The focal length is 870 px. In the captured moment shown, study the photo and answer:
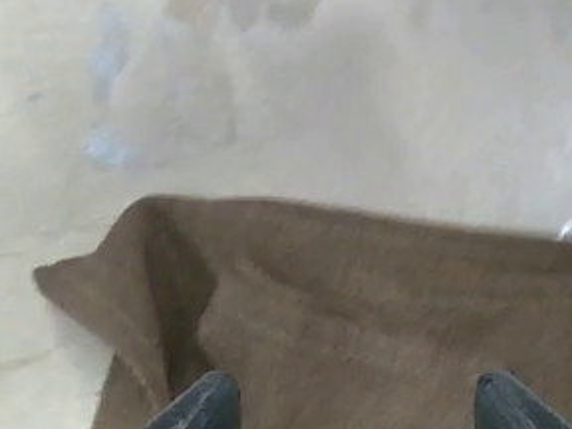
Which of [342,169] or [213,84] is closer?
[342,169]

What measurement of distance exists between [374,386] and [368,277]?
3.7 cm

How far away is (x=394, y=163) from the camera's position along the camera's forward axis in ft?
0.911

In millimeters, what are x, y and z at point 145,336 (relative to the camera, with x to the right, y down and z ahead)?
(-42, 38, 265)

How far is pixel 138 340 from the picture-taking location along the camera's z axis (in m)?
0.264

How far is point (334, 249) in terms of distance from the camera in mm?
267

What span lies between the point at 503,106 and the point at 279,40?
8.4cm

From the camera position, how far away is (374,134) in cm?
28.4

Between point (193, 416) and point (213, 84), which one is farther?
point (213, 84)

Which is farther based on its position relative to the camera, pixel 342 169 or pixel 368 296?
pixel 342 169

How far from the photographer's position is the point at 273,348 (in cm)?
25.7

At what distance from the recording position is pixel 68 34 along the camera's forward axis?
342 millimetres

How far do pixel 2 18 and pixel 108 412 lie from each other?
0.170 meters

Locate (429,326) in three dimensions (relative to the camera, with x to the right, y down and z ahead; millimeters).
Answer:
(41, 32, 239)

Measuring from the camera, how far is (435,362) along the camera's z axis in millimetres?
233

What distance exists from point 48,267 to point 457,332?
14.1cm

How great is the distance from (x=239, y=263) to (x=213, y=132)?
0.054 meters

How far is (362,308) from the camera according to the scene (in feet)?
0.841

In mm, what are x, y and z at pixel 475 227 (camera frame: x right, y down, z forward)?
(57, 4, 257)

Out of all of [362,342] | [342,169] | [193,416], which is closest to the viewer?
[193,416]

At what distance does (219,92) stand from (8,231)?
0.088m

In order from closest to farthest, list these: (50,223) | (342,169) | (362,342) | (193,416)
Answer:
(193,416), (362,342), (342,169), (50,223)

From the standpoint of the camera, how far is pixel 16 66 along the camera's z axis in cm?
34.3
